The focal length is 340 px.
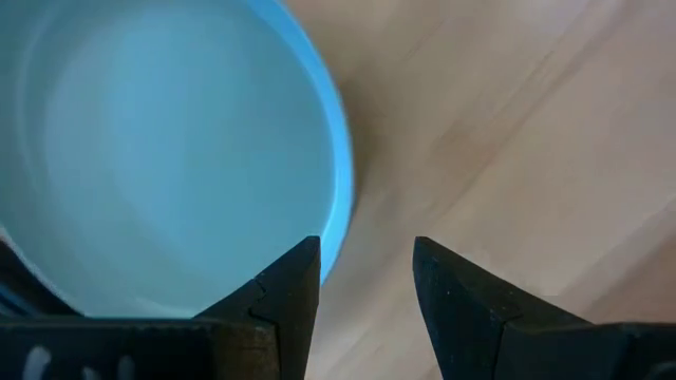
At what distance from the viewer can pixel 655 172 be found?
0.133m

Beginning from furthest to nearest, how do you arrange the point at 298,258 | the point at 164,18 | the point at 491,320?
the point at 164,18 → the point at 298,258 → the point at 491,320

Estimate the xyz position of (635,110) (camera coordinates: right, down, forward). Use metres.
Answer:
(0.111, -0.031, 0.128)

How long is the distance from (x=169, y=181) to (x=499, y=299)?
0.517 feet

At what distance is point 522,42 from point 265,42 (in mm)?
100

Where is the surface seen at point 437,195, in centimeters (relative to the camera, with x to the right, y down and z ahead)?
(4.3, 0.1, 15.0)

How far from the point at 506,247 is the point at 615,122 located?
0.210 ft

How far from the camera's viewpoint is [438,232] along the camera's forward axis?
15.5cm

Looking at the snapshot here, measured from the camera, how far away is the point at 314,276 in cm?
8.6

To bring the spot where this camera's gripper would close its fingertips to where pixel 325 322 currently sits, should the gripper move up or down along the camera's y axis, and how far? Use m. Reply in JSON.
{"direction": "down", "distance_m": 0.049}

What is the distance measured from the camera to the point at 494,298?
2.62 inches

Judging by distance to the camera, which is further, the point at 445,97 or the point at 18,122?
the point at 18,122

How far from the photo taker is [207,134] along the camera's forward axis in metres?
0.159

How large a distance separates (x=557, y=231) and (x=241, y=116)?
0.147 m

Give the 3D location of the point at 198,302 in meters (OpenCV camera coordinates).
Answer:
(-0.078, 0.060, 0.186)

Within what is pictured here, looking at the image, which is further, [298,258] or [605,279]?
[605,279]

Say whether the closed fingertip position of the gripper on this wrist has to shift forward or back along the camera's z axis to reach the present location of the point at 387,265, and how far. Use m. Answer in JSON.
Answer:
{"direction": "forward", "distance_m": 0.054}

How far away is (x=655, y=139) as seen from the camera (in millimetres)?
129

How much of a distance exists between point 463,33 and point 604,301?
0.133m

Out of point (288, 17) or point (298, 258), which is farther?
point (288, 17)

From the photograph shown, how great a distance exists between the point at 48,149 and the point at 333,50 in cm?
15.6

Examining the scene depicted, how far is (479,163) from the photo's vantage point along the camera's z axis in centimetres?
14.3

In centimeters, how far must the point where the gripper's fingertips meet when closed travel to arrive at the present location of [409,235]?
5.3

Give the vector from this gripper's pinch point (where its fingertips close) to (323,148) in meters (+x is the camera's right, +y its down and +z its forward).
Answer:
(-0.017, -0.039, 0.041)

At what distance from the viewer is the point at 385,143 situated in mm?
147

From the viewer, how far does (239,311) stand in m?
0.060

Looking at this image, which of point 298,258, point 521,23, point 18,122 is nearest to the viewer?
point 298,258
